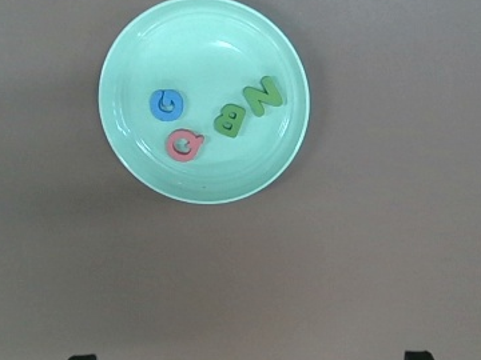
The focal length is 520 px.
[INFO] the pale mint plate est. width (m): 0.198
